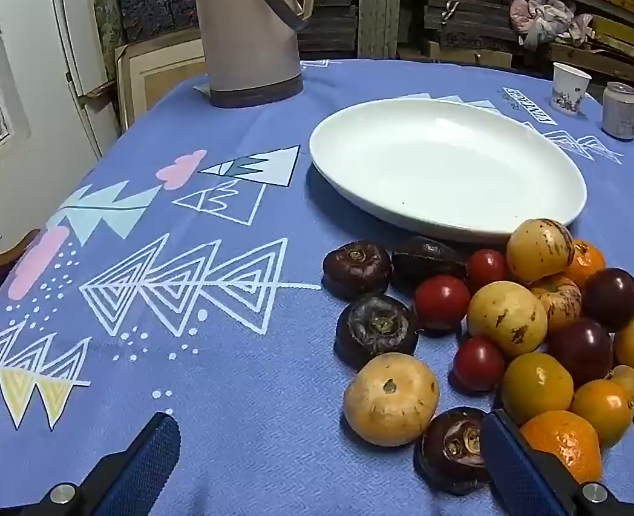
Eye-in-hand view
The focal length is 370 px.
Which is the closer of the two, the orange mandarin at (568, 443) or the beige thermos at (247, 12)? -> The orange mandarin is nearer the lens.
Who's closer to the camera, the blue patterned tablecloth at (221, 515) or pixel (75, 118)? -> Looks like the blue patterned tablecloth at (221, 515).
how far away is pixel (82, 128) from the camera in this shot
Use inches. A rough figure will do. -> Pixel (82, 128) sits about 50 inches away.
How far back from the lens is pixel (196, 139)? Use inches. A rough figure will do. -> I'd estimate 18 inches.
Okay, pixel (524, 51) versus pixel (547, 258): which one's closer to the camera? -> Pixel (547, 258), I think.
